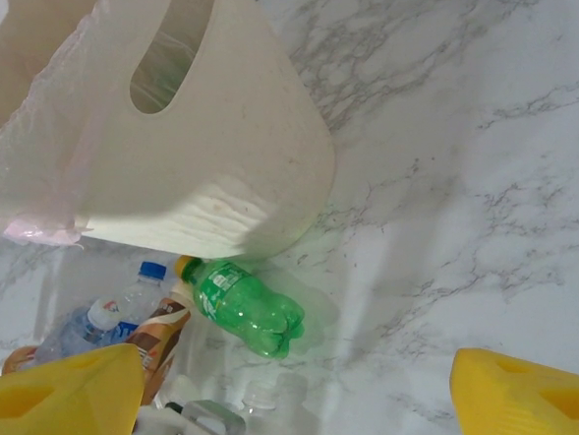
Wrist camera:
<question>What is the depth value of the bin located at (236, 147)? Tell me briefly.</question>
<answer>It's about 10.4 inches away.</answer>
<question>depth of the spot at pixel (208, 213)
Tell me briefly.</question>
<answer>About 11.5 inches.</answer>
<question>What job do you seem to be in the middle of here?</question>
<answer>I seem to be picking up empty bottles from the floor, probably to put them in a bin.</answer>
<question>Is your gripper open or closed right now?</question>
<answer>It's open.</answer>
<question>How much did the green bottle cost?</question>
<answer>I can't tell from the photo.</answer>
<question>Tell me how far it is between the spot at pixel (263, 270) and the spot at pixel (350, 176). Tell me briefly.</question>
<answer>Close to 5.5 inches.</answer>
<question>The bin located at (236, 147) to the orange cap located at (182, 264), how far? Tell me briefly.</question>
<answer>It comes to 8.3 inches.</answer>
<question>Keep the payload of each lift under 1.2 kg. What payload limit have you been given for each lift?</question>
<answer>Under 1.2 kg.</answer>
